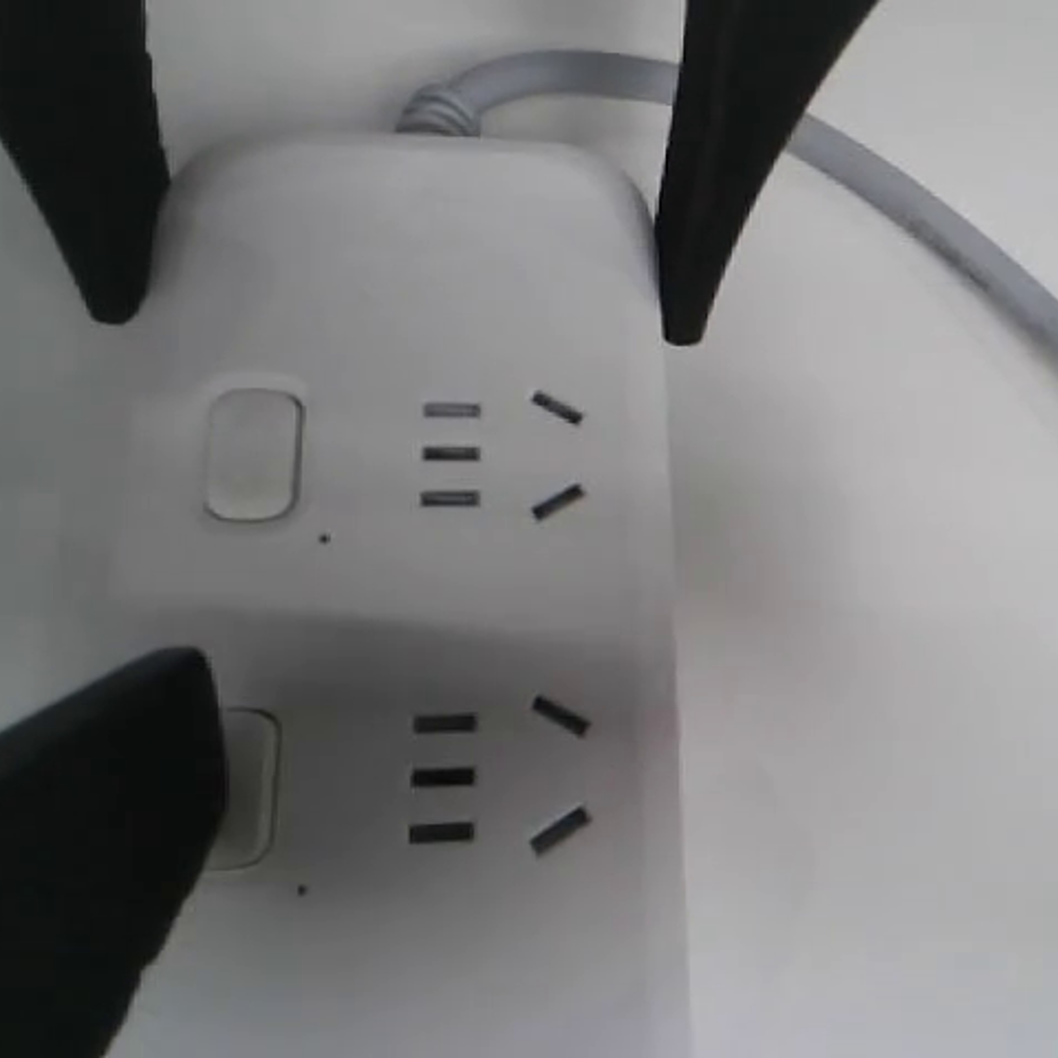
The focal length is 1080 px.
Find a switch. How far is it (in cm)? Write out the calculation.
Location: (254, 781)
Edges: (239, 868), (255, 708)
Size in pixels = sqrt((255 - 239)**2 + (868 - 708)**2) = 161 px
Real size ~ 1.9 cm
Distance from the camera = focal length * real size / size in pixels = 1080 * 1.9 / 161 = 12.7 cm
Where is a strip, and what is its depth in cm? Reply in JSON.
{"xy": [393, 245], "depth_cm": 15.8}
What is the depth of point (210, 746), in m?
0.12
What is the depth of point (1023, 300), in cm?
20.0
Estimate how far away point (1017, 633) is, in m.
0.18
